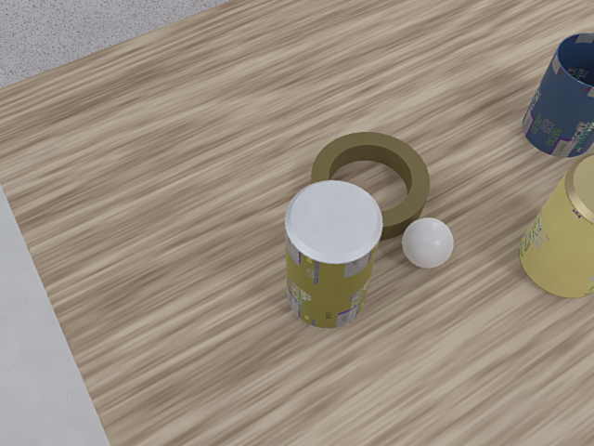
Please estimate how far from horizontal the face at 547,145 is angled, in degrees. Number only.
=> 89
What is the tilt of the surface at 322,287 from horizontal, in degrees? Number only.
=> 90
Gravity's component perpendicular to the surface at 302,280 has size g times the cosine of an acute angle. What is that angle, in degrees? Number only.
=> 90
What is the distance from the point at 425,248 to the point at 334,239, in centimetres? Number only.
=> 12.5
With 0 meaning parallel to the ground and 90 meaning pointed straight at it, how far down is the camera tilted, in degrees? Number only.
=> 58
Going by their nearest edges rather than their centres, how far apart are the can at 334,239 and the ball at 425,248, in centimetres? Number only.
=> 4.0
